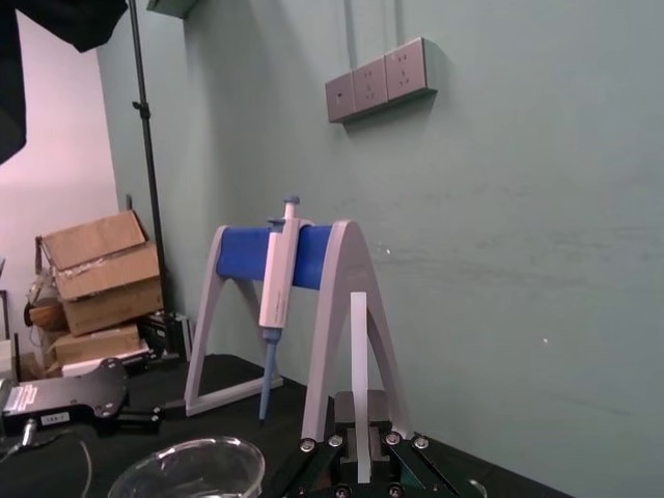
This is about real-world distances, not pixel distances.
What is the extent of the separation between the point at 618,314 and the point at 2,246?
2.49 metres

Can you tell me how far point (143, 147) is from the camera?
75.29 inches

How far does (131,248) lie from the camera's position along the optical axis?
170.4 centimetres

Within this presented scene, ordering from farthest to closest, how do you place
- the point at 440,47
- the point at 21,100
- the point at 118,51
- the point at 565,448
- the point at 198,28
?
the point at 118,51, the point at 198,28, the point at 21,100, the point at 440,47, the point at 565,448

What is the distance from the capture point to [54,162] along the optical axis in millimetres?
2111

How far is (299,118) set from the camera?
1024 millimetres

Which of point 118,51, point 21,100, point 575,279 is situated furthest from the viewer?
point 118,51

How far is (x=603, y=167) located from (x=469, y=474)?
0.44 m

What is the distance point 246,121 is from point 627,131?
96.9cm

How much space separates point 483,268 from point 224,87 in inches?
39.45

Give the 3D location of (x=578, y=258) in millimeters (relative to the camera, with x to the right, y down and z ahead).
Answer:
(352, 5, 590)

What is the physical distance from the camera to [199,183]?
1502mm

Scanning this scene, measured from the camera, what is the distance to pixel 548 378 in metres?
0.64

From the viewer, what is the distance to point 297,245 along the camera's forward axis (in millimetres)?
452

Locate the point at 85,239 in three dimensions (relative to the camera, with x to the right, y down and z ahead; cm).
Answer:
(-100.8, -6.7, 163.1)

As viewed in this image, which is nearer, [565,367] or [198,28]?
[565,367]

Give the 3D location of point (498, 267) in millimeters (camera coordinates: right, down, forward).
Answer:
(272, 19, 683)

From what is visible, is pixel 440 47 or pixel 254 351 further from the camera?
pixel 254 351

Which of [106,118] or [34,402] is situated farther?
[106,118]

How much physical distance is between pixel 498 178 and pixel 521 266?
14.6cm

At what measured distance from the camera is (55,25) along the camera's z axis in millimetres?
1034

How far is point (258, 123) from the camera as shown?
1164 millimetres

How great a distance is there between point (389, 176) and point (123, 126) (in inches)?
70.41
